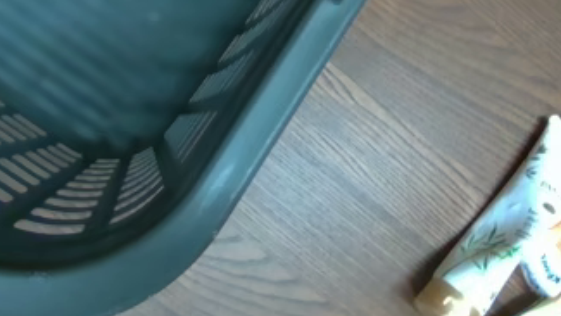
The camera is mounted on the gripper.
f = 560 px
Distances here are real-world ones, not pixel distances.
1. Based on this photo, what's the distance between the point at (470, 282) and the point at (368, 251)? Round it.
9 centimeters.
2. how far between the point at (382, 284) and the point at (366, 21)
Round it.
23 centimeters.
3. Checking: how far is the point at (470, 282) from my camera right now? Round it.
45 centimeters.
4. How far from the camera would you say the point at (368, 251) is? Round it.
49 centimeters.
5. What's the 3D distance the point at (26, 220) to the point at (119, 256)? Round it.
7 centimeters.
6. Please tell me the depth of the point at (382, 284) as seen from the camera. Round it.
49 centimeters.
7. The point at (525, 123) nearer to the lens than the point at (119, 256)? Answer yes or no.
No.
